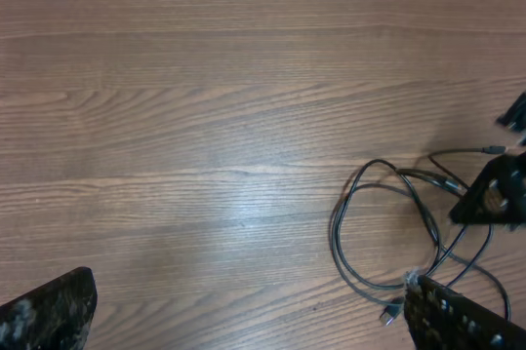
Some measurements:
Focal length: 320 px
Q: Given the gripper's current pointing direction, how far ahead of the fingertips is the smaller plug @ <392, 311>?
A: 236 millimetres
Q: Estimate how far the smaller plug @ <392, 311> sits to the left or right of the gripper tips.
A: right by 188 millimetres
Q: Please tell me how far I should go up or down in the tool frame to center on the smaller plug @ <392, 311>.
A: down by 285 millimetres
